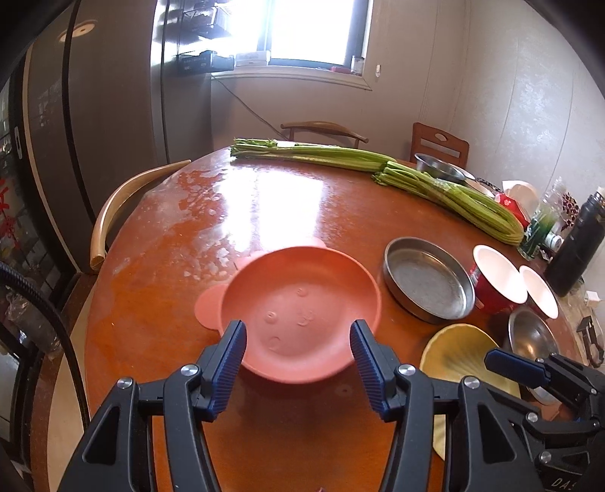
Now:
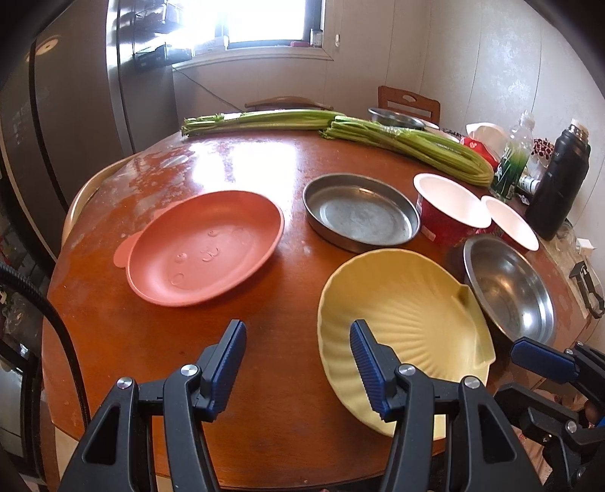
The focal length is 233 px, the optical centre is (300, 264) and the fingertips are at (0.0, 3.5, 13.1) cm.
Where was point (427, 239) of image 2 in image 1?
[476, 306]
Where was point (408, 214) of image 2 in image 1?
[463, 284]
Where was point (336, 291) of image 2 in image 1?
[427, 365]
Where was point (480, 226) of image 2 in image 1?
[521, 302]
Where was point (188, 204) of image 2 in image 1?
[274, 256]
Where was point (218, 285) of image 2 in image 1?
[324, 363]
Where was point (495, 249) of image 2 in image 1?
[528, 319]
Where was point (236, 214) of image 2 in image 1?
[325, 275]
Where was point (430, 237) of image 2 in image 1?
[479, 305]
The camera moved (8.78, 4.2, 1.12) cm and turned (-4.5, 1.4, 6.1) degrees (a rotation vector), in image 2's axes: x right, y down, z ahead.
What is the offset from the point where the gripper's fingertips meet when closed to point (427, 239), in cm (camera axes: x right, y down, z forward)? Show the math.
Match in image 1: (476, 306)
Lens distortion: too large to triangulate
Depth ≈ 24.7 cm
Right of the camera ≈ 15.3 cm
Down from the camera ≈ -3.0 cm
Offset = (right, down, depth) − fingertips = (15.3, -3.0, 24.7) − (0.0, 3.5, 13.1) = (15.3, -6.5, 11.6) cm
Between the fingers? no
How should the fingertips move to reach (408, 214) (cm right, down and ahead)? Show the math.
Match in image 1: (463, 284)
Lens distortion: too large to triangulate
Depth ≈ 26.1 cm
Right of the camera ≈ 13.5 cm
Down from the camera ≈ -6.2 cm
Offset = (right, down, depth) − fingertips = (13.5, -6.2, 26.1) − (0.0, 3.5, 13.1) = (13.5, -9.7, 13.0) cm
Between the fingers? no
